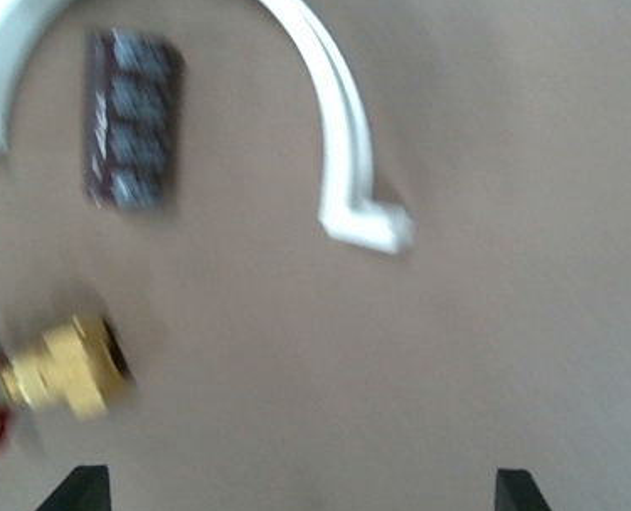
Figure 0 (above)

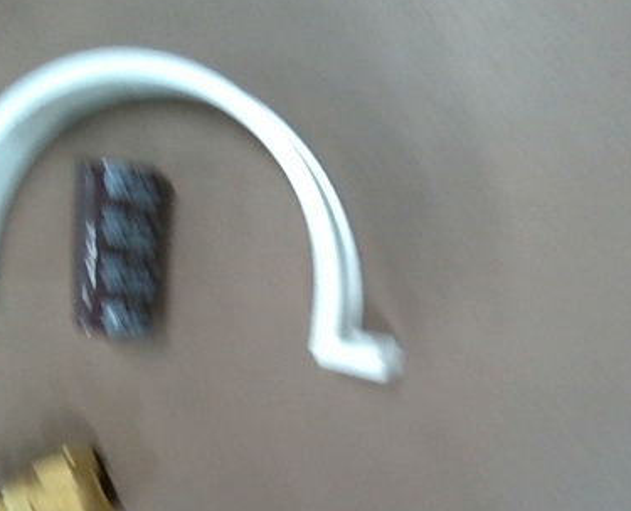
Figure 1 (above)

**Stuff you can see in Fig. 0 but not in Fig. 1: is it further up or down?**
Down.

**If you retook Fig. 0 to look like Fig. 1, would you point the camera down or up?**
Up.

